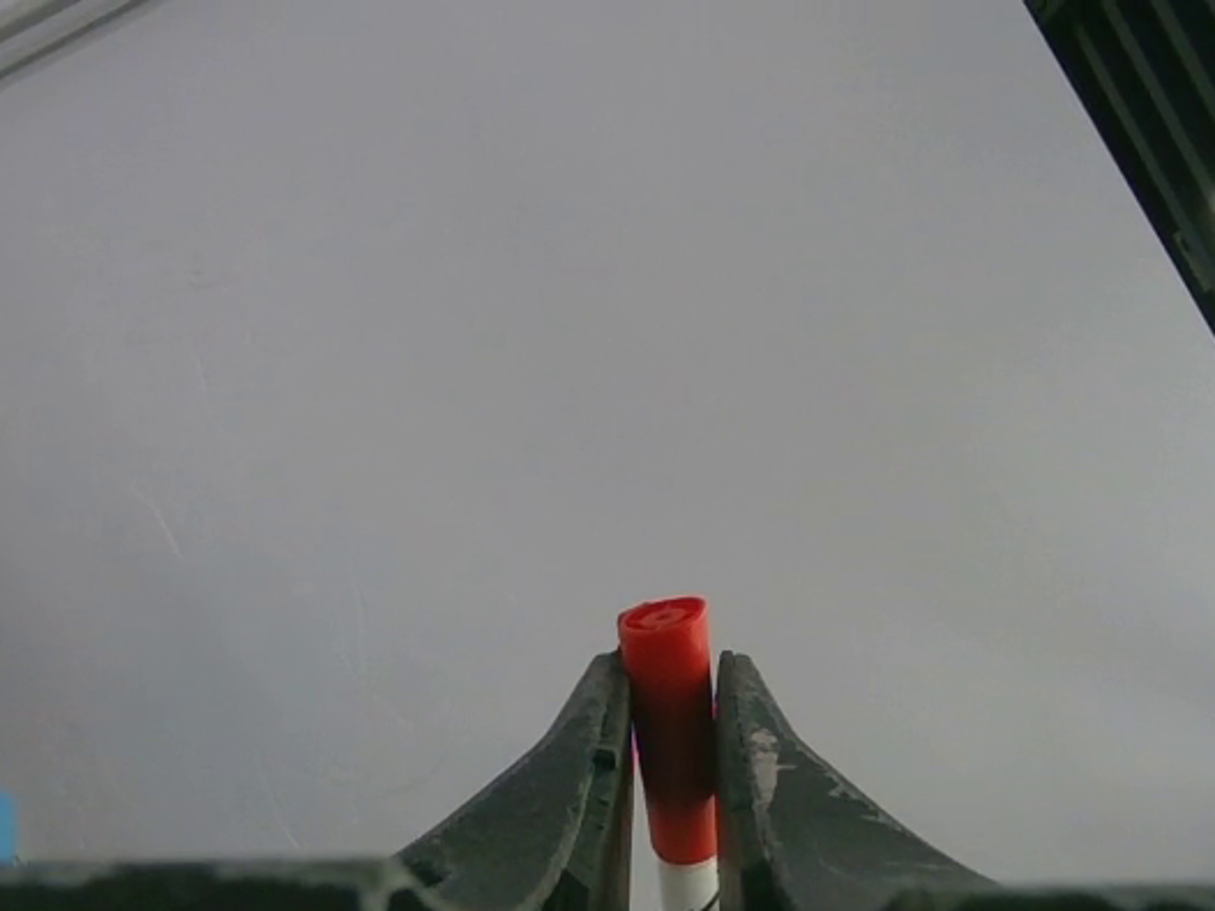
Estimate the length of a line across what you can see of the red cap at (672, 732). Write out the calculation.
Actual size: about 3.8 cm
Opposite edges: (660, 601), (685, 863)
Apparent size = sqrt((685 - 660)^2 + (863 - 601)^2) = 263 px
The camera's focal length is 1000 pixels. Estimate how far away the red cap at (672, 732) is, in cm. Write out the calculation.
Distance = focal length * actual size / apparent size = 1000 * 3.8 / 263 = 14.4 cm
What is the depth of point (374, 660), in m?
0.74
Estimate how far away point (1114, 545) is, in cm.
75.4
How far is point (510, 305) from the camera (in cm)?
74.5
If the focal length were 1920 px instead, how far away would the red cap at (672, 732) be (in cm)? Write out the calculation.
Distance = focal length * actual size / apparent size = 1920 * 3.8 / 263 = 27.7 cm
